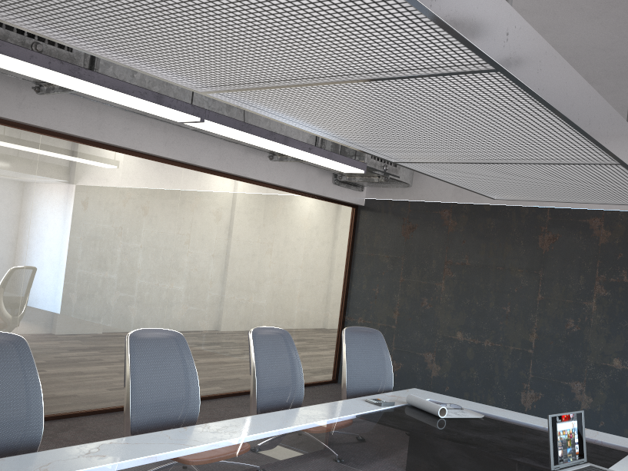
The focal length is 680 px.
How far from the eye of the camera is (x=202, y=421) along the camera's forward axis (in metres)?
6.39

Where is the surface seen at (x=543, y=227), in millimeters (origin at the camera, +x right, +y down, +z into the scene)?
(2615, -87, 7791)

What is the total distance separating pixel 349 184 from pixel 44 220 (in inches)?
166

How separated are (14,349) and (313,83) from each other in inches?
68.9

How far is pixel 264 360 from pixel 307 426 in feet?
2.33

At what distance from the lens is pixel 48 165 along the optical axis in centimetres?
566

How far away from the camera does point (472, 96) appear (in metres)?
2.55

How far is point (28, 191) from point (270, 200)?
2999mm

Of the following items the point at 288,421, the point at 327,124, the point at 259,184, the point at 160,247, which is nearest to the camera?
the point at 327,124

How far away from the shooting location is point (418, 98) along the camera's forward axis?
2675 millimetres

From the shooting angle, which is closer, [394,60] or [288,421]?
[394,60]

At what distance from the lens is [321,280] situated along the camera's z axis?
8832 mm

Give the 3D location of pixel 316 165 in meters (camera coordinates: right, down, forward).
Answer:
(0.03, -0.78, 7.59)

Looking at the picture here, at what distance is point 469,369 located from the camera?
321 inches

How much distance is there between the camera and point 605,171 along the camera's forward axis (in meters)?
3.80

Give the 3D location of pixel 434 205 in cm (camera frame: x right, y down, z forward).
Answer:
(153, -38, 864)

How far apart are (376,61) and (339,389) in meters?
7.05

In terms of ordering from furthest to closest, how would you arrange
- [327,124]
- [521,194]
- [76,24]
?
[521,194] > [327,124] > [76,24]

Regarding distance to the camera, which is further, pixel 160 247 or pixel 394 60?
pixel 160 247

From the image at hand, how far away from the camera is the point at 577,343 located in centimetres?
744

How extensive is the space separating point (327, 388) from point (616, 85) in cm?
505

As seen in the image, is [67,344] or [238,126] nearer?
[238,126]

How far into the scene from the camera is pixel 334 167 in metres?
5.93
